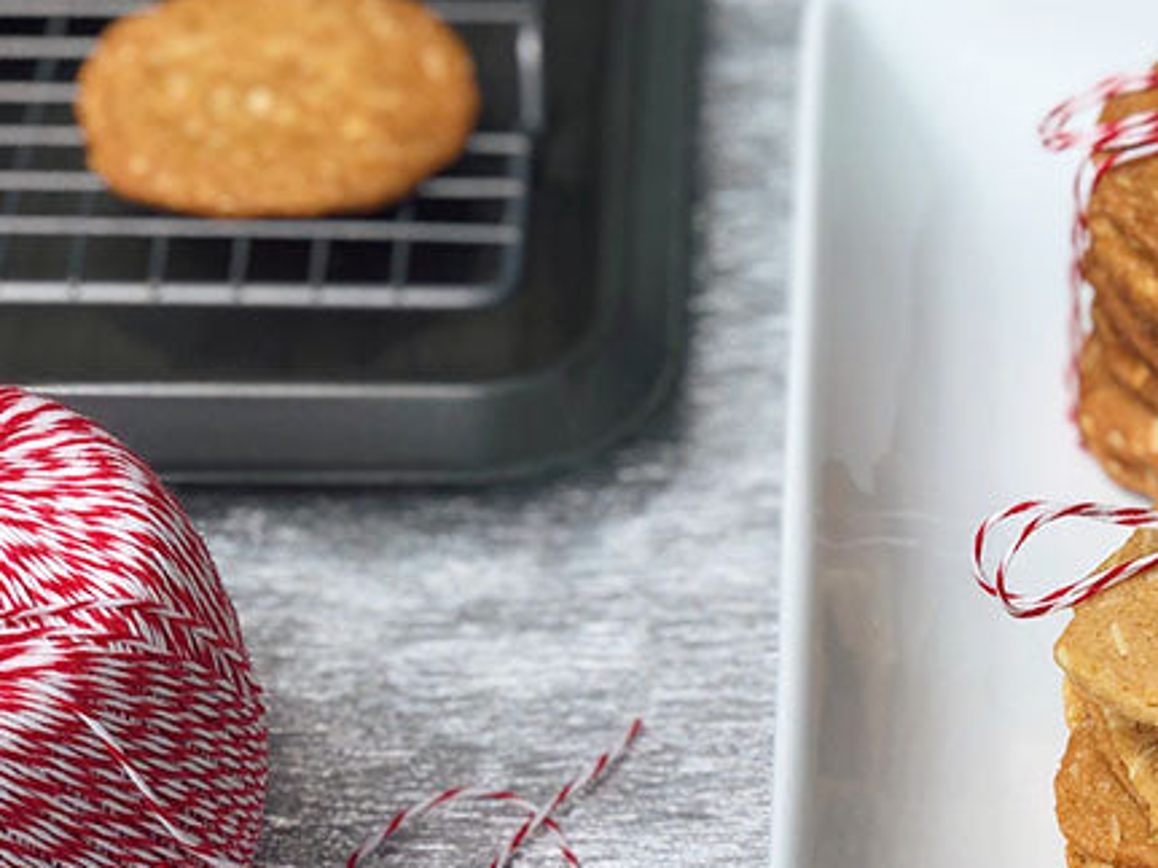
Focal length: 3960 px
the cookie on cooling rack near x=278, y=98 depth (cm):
67
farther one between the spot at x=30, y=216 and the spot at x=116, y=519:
spot at x=30, y=216
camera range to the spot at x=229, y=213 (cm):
65
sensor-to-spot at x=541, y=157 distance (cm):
67
